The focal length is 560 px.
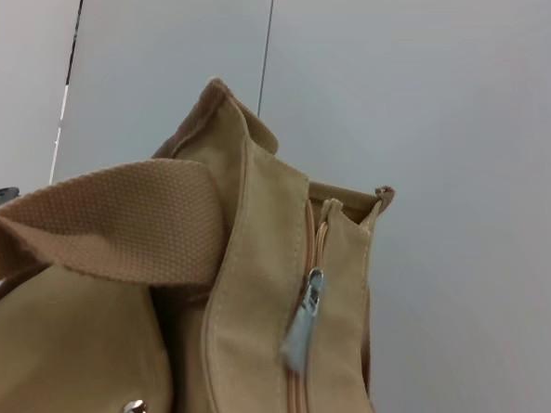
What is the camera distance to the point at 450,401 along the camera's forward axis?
1.752 ft

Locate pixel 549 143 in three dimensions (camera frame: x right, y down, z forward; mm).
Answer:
(252, -58, 522)

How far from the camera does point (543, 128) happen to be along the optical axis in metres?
0.527

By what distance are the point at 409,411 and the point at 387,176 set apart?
24.1cm

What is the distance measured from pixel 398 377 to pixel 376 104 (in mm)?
294

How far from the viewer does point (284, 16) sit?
0.725 m

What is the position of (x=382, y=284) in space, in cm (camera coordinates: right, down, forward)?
(11.3, 8.2, 59.3)

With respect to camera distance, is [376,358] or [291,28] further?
[291,28]

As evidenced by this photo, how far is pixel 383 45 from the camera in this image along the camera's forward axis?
2.089 feet

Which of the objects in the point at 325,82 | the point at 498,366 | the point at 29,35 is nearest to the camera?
the point at 498,366

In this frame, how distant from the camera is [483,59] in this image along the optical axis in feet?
1.868

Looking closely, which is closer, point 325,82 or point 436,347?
point 436,347

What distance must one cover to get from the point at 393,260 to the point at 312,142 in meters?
0.175

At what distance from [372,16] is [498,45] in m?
0.153

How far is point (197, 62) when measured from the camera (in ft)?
2.624

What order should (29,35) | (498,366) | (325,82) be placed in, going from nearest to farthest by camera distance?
(498,366) → (325,82) → (29,35)

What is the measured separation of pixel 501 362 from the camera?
1.680ft

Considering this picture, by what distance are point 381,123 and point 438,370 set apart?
265mm

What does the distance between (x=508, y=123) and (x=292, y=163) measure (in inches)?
9.74

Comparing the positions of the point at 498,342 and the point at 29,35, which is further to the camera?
the point at 29,35

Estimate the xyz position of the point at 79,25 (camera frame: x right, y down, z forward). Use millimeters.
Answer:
(-334, -309, 972)

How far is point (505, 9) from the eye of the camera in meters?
0.565

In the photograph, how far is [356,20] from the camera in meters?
0.662
